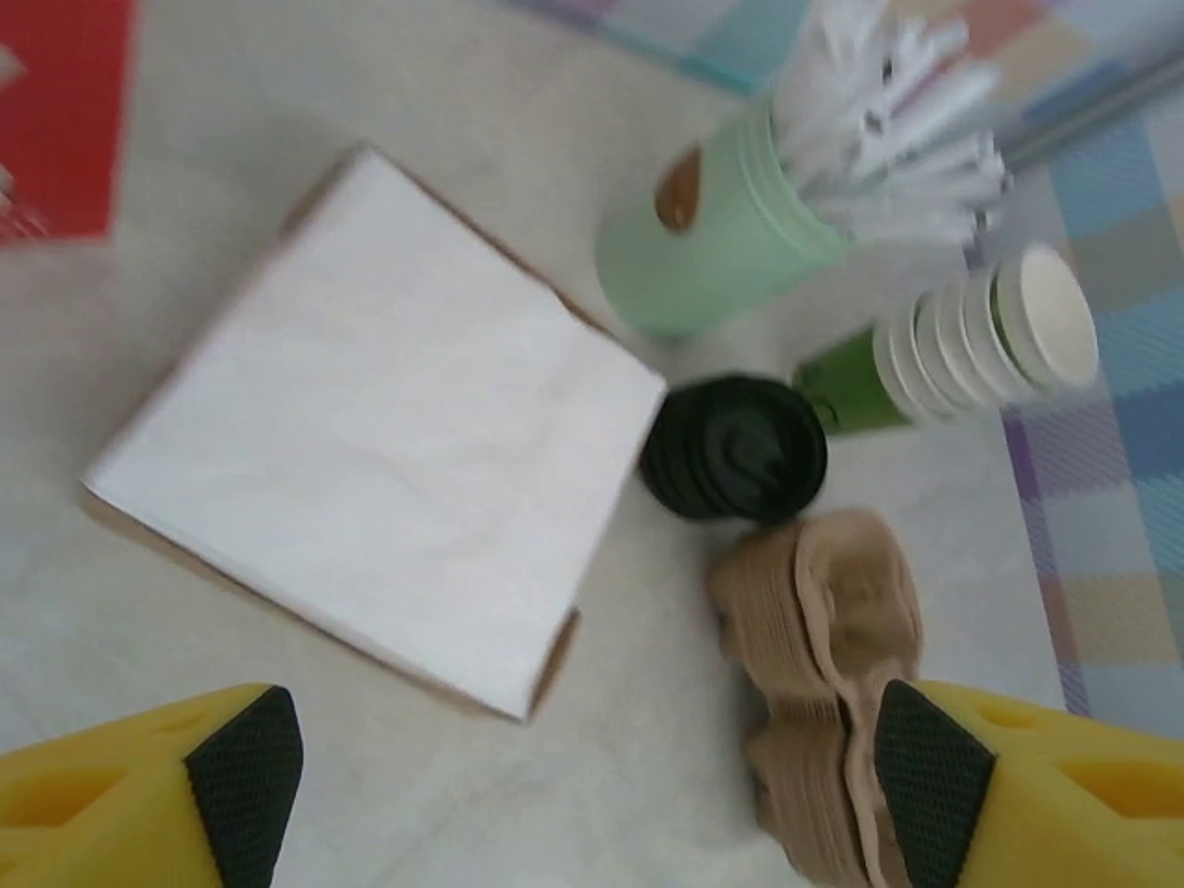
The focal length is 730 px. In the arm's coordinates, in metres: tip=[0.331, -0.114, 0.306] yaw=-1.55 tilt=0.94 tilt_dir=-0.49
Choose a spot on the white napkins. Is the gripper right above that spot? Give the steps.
White napkins: at (380, 426)
Where the gripper would land: (226, 705)
Error right in the image ≈ 0.037 m
Error up in the image ≈ 0.116 m
Image right, in the arm's axes = (cos(yaw), sin(yaw)) = (cos(-1.55), sin(-1.55)) = (0.021, -1.000)
Image up, in the arm's axes = (-sin(yaw), cos(yaw)) = (1.000, 0.021)
Move = error right × image right + error up × image up = 0.037 × (0.021, -1.000) + 0.116 × (1.000, 0.021) = (0.117, -0.035) m
Goal = tip + move = (0.331, -0.114) + (0.117, -0.035) = (0.448, -0.149) m
Length of the move = √(0.117² + (-0.035)²) = 0.122 m
Lined up (within 0.02 m)? 0.122 ≥ 0.02, so no
